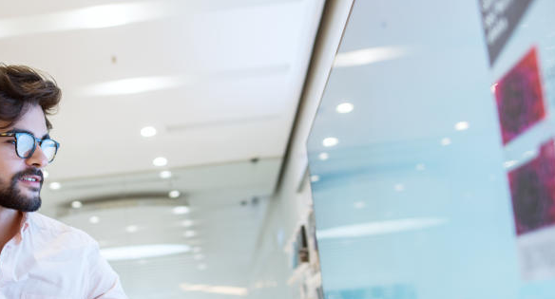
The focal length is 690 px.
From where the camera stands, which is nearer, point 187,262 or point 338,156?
point 338,156

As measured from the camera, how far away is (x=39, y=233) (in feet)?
5.39

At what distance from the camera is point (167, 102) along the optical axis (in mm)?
5511

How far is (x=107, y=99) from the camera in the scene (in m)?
5.23

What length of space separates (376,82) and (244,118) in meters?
5.01

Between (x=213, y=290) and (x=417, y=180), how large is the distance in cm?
746

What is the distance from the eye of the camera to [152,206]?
813 centimetres

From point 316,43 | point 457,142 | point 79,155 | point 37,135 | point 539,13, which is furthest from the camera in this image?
point 79,155

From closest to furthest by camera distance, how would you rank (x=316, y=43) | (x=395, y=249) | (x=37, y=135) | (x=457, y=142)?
(x=457, y=142) < (x=395, y=249) < (x=37, y=135) < (x=316, y=43)

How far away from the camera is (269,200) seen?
8521 millimetres

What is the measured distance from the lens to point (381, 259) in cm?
134

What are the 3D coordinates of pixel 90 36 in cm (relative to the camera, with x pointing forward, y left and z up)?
(418, 115, 70)

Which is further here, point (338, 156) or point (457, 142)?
point (338, 156)

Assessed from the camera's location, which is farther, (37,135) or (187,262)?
(187,262)

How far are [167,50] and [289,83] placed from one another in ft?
3.95

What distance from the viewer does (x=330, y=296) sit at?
75.0 inches

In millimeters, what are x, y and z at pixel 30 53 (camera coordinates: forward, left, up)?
(4292, 1584, 624)

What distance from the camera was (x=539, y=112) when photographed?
655 mm

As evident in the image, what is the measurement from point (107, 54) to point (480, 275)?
394 cm

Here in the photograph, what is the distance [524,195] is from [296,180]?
19.2 ft

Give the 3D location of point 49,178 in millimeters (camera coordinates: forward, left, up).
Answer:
(7482, 2554, -326)

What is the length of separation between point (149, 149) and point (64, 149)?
875 mm

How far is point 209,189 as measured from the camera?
8.21 meters
